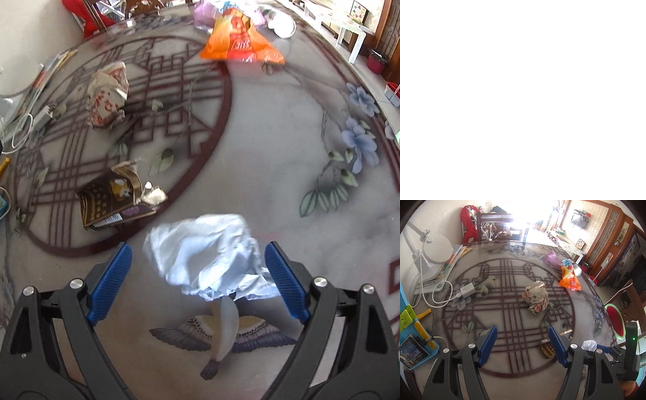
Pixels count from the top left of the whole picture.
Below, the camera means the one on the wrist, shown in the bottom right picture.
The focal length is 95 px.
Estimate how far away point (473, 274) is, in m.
0.301
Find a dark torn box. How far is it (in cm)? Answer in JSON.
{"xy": [547, 348], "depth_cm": 19.7}
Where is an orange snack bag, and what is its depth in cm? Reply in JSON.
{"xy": [569, 276], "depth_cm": 32.4}
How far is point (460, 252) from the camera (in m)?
0.348
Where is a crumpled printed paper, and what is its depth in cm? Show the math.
Position in the image: (536, 298)
Edges: (531, 285), (544, 310)
Size in pixels = sqrt((544 - 531)^2 + (310 - 285)^2) = 28 px
True size: about 7.1 cm
Distance = focal length * true size / size in pixels = 95 * 7.1 / 28 = 24.1 cm
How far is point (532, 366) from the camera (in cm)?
18.3
